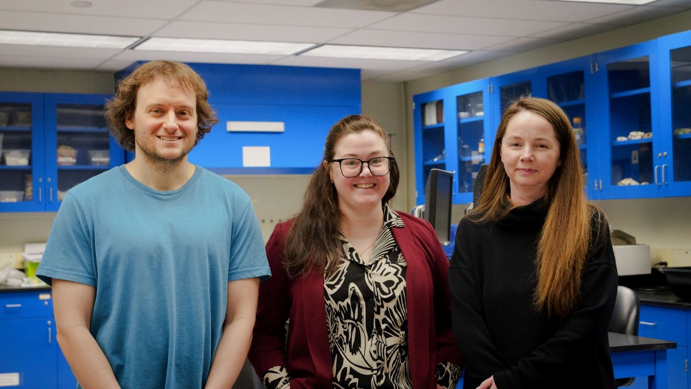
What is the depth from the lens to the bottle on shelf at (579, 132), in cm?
467.6
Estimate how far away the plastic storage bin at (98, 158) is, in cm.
570.3
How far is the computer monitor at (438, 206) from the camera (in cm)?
349.4
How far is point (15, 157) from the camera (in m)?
5.461
